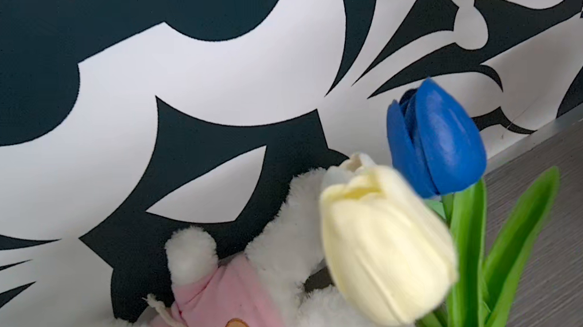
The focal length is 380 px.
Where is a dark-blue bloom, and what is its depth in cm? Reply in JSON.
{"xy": [438, 152], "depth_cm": 13.0}
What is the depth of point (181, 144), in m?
0.317
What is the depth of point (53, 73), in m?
0.246
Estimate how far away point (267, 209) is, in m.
0.401
